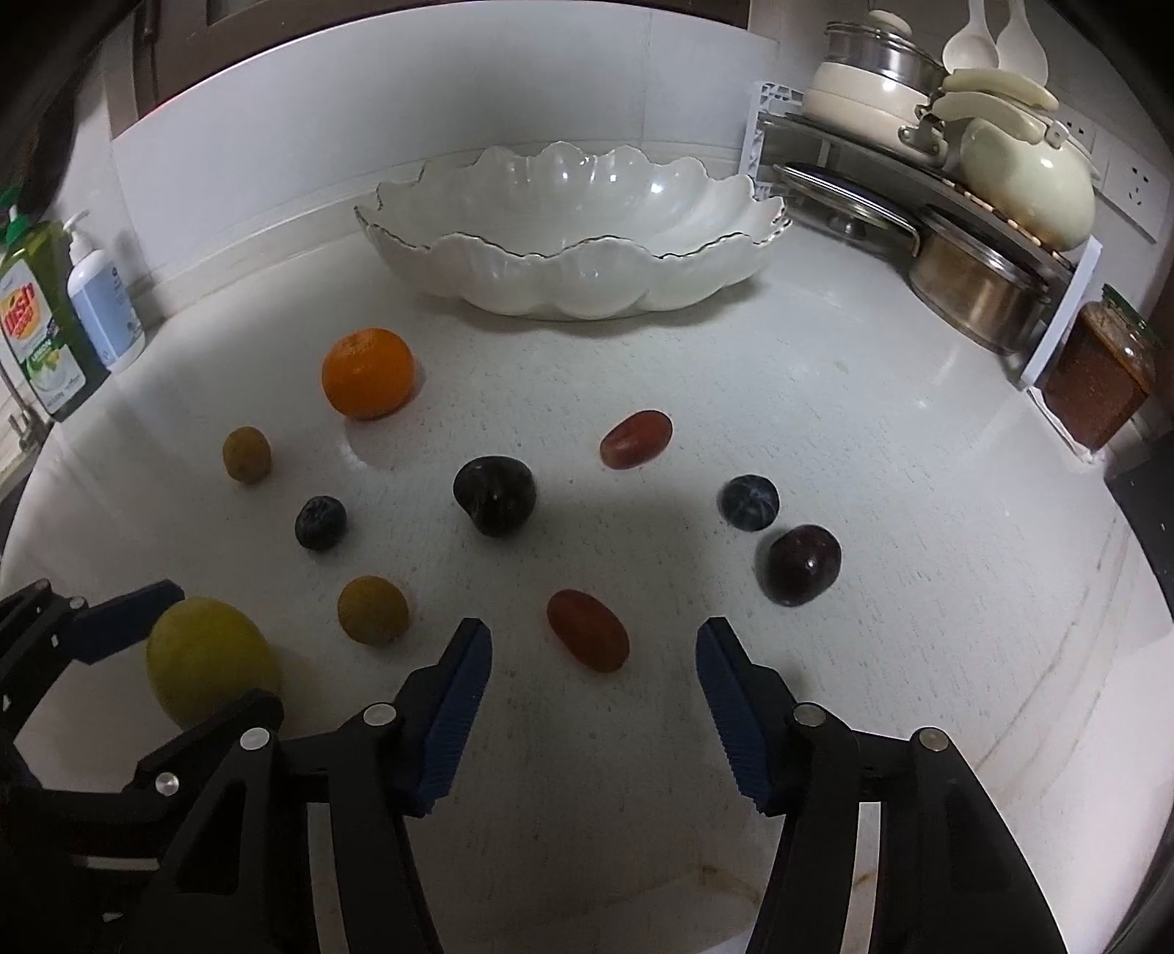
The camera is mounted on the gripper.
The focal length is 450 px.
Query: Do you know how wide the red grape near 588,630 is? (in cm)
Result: About 1.8 cm
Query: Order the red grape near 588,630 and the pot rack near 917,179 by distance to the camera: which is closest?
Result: The red grape
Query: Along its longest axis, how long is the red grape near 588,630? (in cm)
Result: About 3.0 cm
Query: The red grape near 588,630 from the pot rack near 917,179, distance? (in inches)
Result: About 27.6 in
